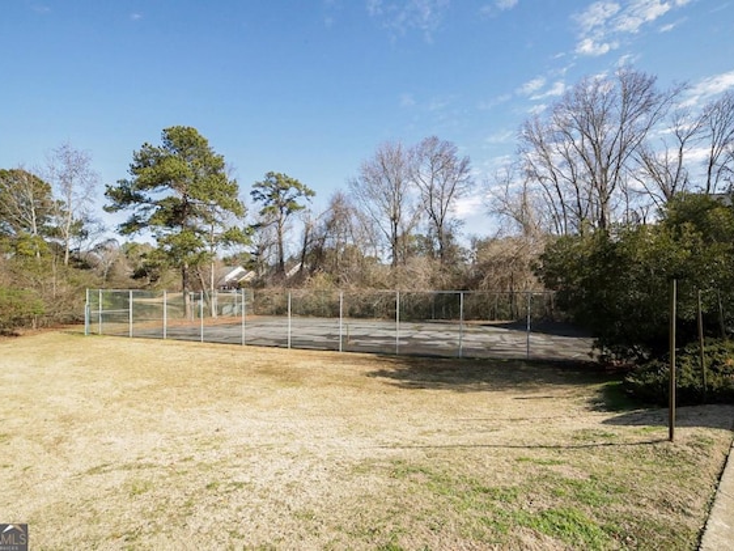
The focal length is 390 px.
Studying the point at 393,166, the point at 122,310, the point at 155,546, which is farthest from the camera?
the point at 393,166

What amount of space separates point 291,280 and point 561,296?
30349 millimetres

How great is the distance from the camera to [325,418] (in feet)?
21.1

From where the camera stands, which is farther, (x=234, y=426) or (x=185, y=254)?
(x=185, y=254)

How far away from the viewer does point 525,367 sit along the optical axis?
11.5 meters

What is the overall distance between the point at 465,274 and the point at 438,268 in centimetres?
208

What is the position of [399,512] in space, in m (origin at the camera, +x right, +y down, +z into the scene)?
(0.26, 1.84, 3.02)

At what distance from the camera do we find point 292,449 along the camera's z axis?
4812 millimetres

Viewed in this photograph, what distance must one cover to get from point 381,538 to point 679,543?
193cm

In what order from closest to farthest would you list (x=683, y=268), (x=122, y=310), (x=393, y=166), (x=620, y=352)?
(x=683, y=268), (x=620, y=352), (x=122, y=310), (x=393, y=166)

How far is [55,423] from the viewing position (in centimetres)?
607

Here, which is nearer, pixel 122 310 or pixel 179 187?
pixel 122 310

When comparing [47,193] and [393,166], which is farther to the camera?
[393,166]

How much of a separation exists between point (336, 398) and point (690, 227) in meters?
8.22

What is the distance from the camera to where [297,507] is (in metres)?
3.25

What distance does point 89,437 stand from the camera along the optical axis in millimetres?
5439

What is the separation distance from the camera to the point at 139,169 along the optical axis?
23.4m

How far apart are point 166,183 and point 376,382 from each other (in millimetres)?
21489

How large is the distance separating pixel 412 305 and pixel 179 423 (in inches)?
806

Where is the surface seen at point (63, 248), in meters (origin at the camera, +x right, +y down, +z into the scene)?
(-21.99, -1.99, 27.96)

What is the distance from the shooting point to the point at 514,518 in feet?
9.31

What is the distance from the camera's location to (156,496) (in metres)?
3.60

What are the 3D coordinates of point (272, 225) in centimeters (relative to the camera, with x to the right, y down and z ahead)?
(-948, -501, 3899)
